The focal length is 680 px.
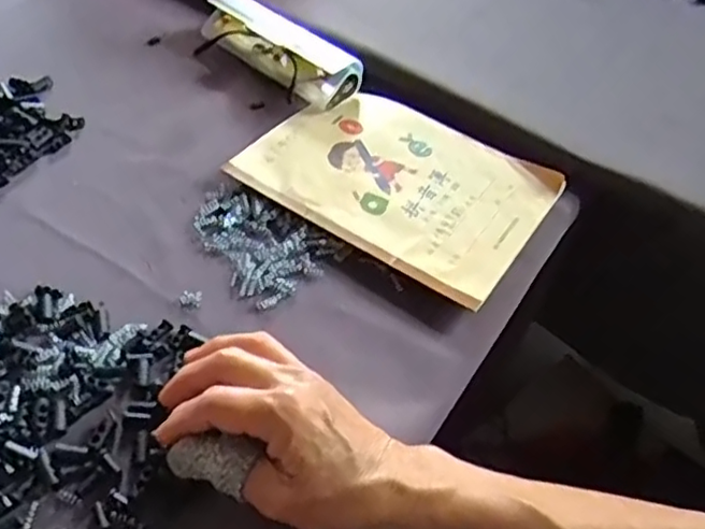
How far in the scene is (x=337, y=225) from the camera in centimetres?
46.8

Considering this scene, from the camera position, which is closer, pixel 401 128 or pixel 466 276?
pixel 466 276

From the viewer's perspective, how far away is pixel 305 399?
32.7 cm

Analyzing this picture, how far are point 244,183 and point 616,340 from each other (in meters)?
0.402

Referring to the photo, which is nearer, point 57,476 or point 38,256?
point 57,476

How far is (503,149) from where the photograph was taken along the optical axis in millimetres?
524

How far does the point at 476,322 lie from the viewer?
433 mm

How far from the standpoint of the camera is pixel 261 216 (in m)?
0.476

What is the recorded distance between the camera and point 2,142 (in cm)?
49.9

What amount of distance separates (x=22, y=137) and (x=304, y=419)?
0.337 metres

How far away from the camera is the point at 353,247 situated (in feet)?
1.509

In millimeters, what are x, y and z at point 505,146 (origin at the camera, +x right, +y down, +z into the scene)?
(120, -92, 530)

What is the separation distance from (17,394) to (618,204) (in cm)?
43.5

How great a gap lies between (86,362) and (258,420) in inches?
5.27

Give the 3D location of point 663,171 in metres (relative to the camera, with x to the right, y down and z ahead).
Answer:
(0.381, -0.114, 0.828)

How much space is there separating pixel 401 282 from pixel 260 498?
178 millimetres

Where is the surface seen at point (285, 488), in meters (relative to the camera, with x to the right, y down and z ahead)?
(-0.031, 0.103, 0.314)

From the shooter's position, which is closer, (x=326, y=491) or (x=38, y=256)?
(x=326, y=491)

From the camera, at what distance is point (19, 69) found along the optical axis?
562 millimetres

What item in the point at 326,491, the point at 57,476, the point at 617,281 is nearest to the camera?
the point at 326,491

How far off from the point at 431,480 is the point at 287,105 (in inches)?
13.06

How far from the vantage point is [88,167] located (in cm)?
50.1

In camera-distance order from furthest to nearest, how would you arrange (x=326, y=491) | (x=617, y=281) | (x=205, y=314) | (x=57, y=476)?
(x=617, y=281) > (x=205, y=314) > (x=57, y=476) > (x=326, y=491)
